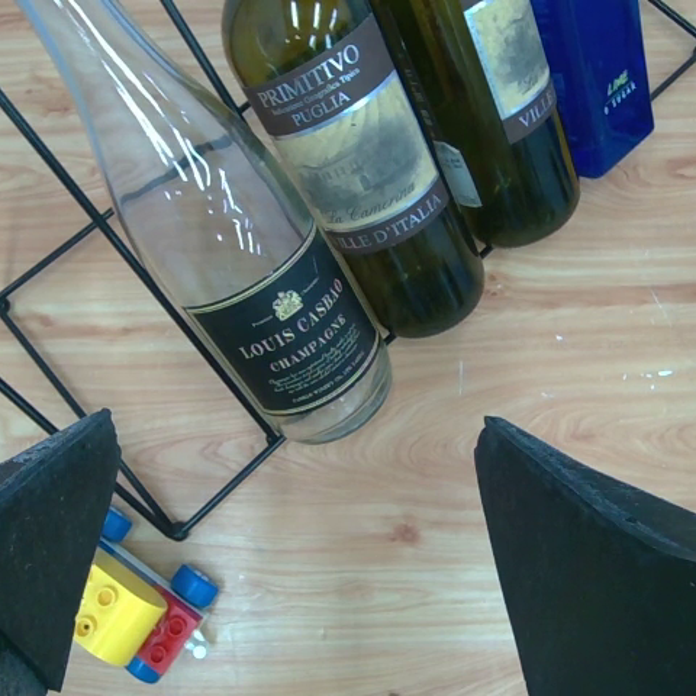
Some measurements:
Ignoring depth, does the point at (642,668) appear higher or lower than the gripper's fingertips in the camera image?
The point at (642,668) is lower in the camera image.

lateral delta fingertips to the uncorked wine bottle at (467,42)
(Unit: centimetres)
8.2 centimetres right, roughly.

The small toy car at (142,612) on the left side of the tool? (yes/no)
yes

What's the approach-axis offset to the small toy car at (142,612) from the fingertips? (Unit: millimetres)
Looks like 9 millimetres.

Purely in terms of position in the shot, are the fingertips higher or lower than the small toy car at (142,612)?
In the shot, the fingertips appear higher than the small toy car at (142,612).

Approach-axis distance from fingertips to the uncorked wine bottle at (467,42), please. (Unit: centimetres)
Around 23.2 centimetres forward.

